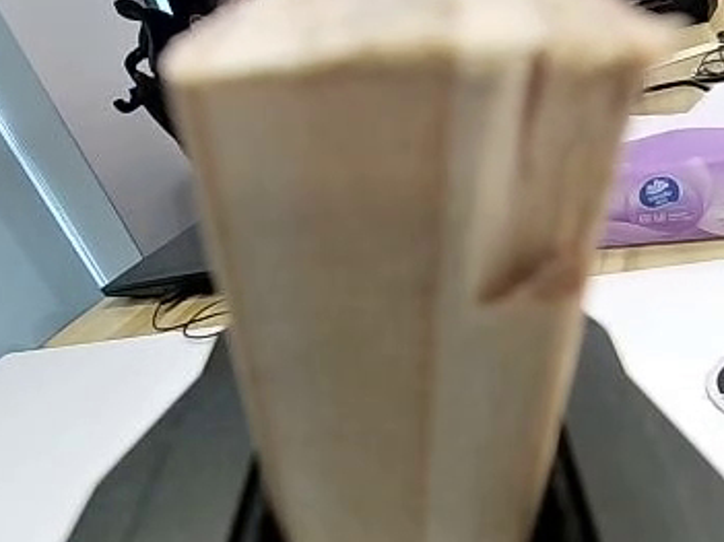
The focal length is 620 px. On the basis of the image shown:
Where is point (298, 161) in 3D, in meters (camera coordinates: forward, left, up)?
(0.047, 0.005, 0.008)

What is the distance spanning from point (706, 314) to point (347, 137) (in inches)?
14.30

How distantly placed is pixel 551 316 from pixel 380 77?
0.025 m

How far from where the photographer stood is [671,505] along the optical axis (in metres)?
0.059

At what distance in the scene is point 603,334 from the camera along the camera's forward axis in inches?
3.15

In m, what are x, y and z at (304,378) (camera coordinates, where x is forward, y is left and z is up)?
(0.056, 0.005, -0.009)

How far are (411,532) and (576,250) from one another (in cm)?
3.3

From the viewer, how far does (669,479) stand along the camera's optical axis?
0.061 m

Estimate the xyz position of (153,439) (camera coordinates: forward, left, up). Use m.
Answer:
(0.069, 0.022, -0.018)

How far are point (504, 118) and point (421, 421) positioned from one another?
0.028 m

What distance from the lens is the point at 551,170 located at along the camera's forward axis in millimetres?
46

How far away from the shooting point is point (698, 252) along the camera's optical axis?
1.372ft

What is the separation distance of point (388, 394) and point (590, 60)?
0.105 ft

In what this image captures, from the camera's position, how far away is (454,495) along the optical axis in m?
0.061

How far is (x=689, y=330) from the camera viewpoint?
1.117 feet

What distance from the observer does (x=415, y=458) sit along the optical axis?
0.059m

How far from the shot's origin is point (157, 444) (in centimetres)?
6.9
